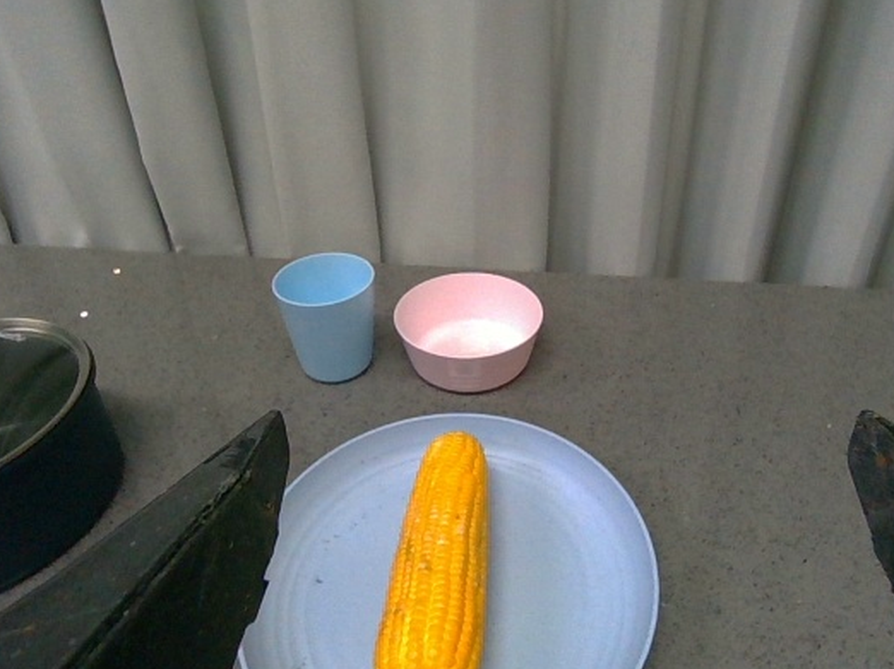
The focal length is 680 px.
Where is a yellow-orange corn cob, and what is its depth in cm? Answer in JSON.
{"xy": [435, 609], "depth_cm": 32.3}
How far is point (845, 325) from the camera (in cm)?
62.1
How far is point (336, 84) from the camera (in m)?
0.62
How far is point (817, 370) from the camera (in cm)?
56.3
